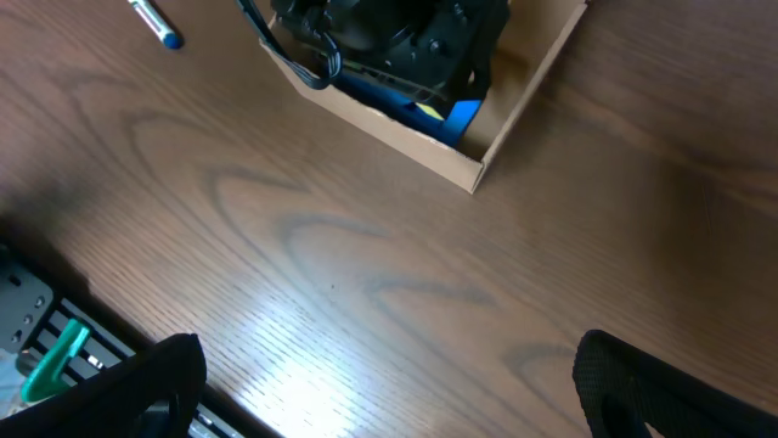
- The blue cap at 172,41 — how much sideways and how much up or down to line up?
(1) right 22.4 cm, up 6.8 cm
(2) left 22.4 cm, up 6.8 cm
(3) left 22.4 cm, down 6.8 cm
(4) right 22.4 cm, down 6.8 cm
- (2) left 22.4 cm, up 6.8 cm
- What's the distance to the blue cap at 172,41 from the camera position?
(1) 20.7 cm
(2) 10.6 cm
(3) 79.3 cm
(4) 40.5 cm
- (4) 40.5 cm
